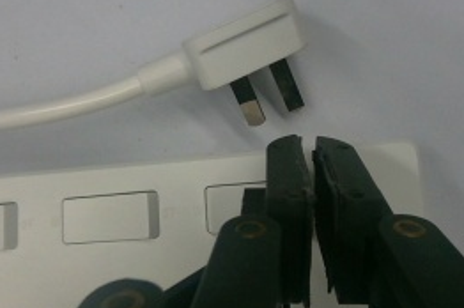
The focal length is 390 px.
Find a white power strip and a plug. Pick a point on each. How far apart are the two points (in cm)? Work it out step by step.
White power strip: pixel (11, 248), depth: about 11.5 cm
Plug: pixel (248, 45), depth: about 10.7 cm
Offset in the image plane: about 9.3 cm
Depth offset = 11.5 - 10.7 = 0.8 cm
Total distance = sqrt(offset in the image plane^2 + depth offset^2) = sqrt(9.3^2 + 0.8^2) = 9.3 cm
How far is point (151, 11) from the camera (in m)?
0.15
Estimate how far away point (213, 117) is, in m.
0.14
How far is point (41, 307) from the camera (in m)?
0.11
